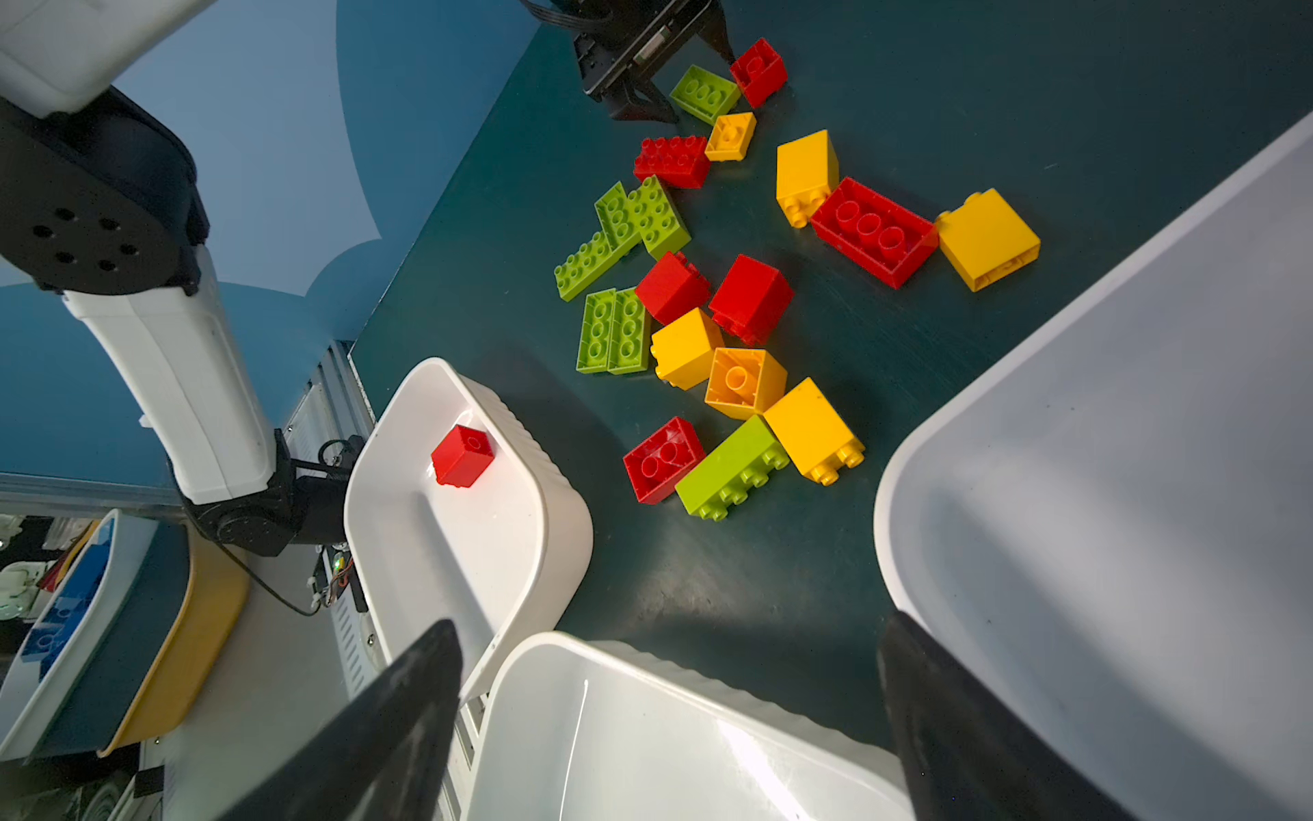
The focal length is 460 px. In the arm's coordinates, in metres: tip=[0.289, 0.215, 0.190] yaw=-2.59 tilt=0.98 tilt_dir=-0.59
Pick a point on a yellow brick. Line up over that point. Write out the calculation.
Yellow brick: at (987, 241)
Spot straight below the gripper: (839, 603)
Offset right in the image ≈ 0.100 m
Offset up in the image ≈ 0.158 m
Image right, in the arm's axes = (cos(yaw), sin(yaw)) = (cos(-2.59), sin(-2.59)) = (-0.852, -0.524)
Image up, in the arm's axes = (-sin(yaw), cos(yaw)) = (0.524, -0.852)
Move = offset right × image right + offset up × image up = 0.100 × (-0.852, -0.524) + 0.158 × (0.524, -0.852) = (-0.002, -0.187) m
Target = tip + move = (0.289, 0.215) + (-0.002, -0.187) = (0.287, 0.028) m
Distance to move = √((-0.002)² + (-0.187)²) = 0.187 m
Already lined up (within 0.02 m)? 0.187 ≥ 0.02, so no
